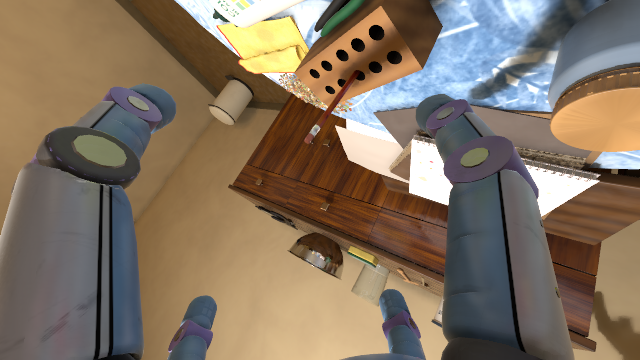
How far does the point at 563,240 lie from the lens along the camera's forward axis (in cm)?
56.2

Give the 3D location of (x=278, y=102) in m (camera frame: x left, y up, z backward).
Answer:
(0.388, 0.725, -2.222)

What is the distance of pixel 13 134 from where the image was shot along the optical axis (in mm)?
1622

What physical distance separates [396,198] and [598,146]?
594 mm

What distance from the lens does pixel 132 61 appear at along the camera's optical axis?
2019 mm

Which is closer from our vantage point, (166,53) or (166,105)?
(166,105)

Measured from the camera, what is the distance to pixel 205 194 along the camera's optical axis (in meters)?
2.05

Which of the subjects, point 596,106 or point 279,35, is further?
point 279,35

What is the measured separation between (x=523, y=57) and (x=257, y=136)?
6.712 feet

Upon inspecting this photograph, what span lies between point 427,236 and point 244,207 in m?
1.38

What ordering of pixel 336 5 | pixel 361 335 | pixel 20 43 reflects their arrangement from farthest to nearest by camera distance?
pixel 20 43 → pixel 361 335 → pixel 336 5

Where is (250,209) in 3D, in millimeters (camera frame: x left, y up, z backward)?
(506, -215, -1727)

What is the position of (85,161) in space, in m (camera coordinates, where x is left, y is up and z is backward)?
(0.063, 0.005, -0.064)

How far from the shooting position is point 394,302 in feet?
0.62

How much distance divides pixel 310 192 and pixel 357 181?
0.648 ft

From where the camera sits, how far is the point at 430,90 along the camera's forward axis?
0.36 meters

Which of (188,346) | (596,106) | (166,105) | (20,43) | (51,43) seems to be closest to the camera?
(166,105)

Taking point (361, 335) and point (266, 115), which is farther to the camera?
point (266, 115)

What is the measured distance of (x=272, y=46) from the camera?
437 mm

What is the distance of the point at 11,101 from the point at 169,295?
1670 millimetres

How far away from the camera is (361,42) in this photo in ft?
0.93

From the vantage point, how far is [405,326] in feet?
0.55

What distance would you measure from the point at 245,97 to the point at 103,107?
2.33 m
